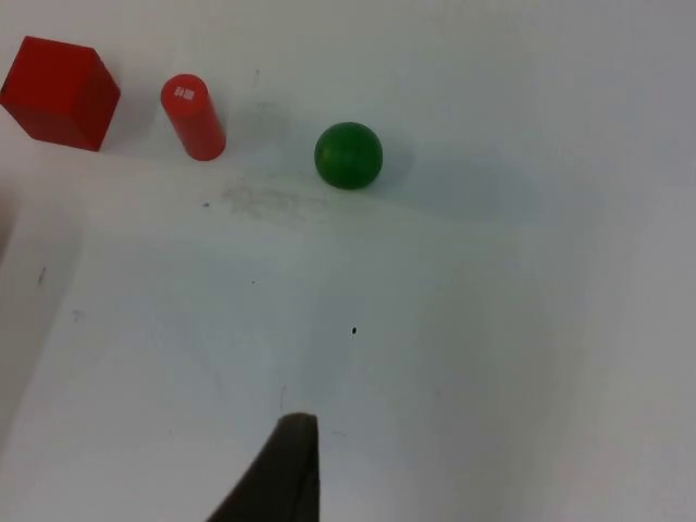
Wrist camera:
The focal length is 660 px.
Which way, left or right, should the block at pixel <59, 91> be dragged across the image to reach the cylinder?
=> Right.
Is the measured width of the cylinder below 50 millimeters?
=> Yes.
